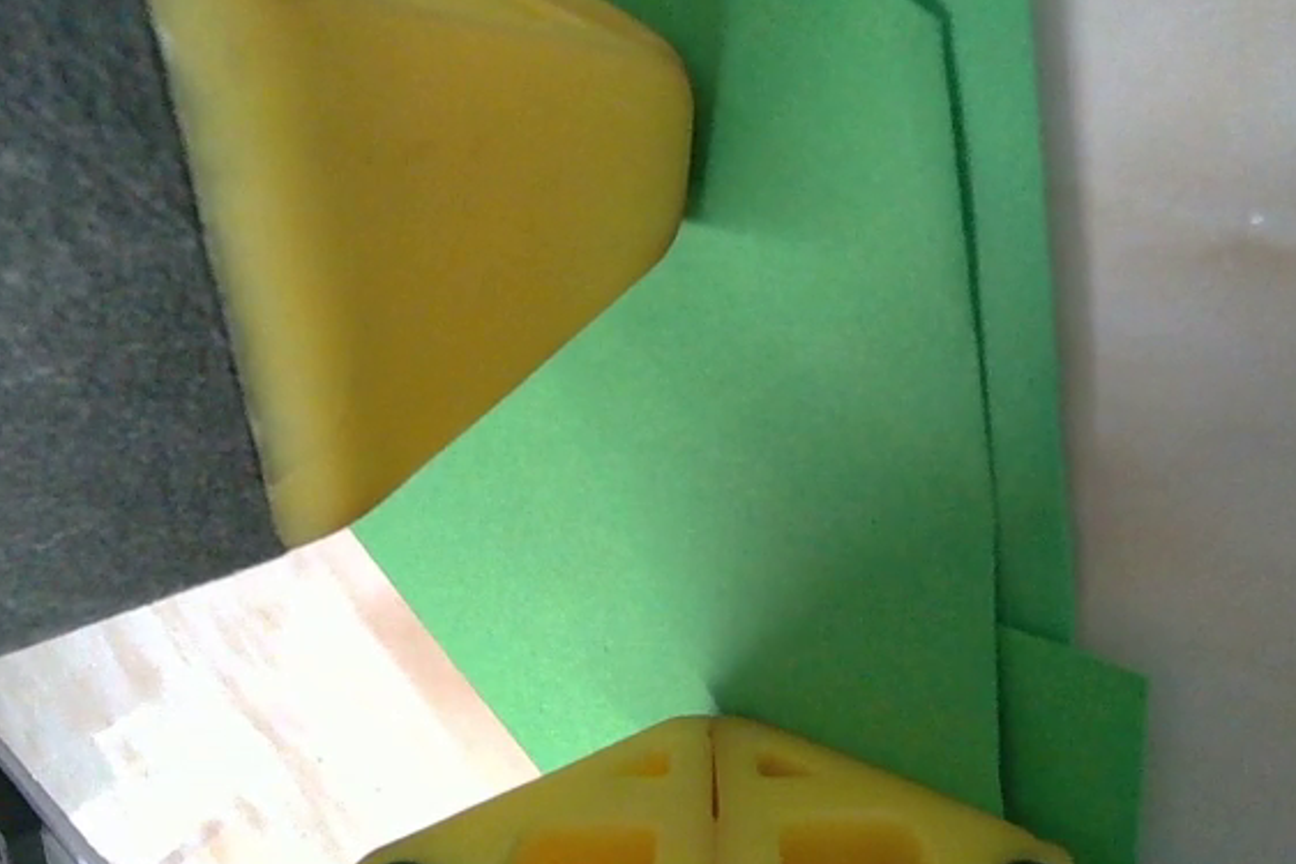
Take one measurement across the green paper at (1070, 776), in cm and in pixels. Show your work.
Physical size: about 1.1 cm
Edge pixels: (1004, 776), (1142, 776)
Size in pixels = 1142 - 1004 = 138 px
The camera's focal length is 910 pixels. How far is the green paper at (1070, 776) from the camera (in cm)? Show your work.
Distance from the camera = focal length * physical size / size in pixels = 910 * 1.1 / 138 = 7.3 cm
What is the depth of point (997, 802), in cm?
7.4
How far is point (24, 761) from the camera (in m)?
0.278
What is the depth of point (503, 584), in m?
0.105
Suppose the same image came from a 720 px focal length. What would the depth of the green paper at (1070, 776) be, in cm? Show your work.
Distance from the camera = focal length * physical size / size in pixels = 720 * 1.1 / 138 = 5.7 cm
